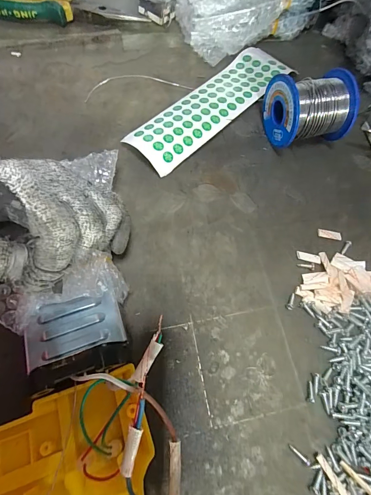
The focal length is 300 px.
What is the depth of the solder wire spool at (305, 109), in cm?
28.8
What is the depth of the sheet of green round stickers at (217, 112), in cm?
30.7
